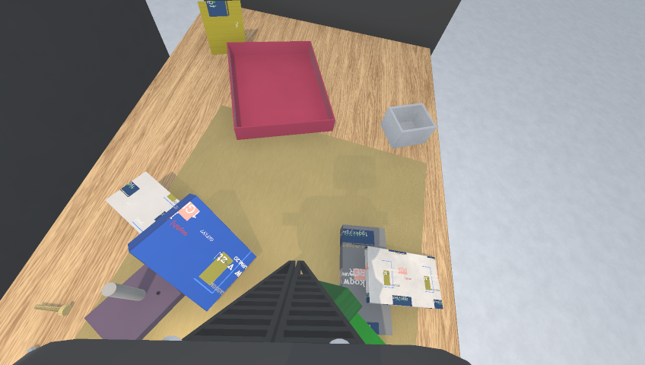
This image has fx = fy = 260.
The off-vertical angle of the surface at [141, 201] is 90°.
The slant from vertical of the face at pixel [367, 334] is 90°.
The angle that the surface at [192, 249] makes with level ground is 42°.
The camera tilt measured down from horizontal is 61°.
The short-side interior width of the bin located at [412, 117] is 4.9cm.
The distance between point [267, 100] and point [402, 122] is 26.1cm.
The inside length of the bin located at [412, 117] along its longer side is 6.1cm.
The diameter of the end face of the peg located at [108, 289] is 1.2cm.
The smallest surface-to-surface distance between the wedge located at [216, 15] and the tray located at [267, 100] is 0.8cm.
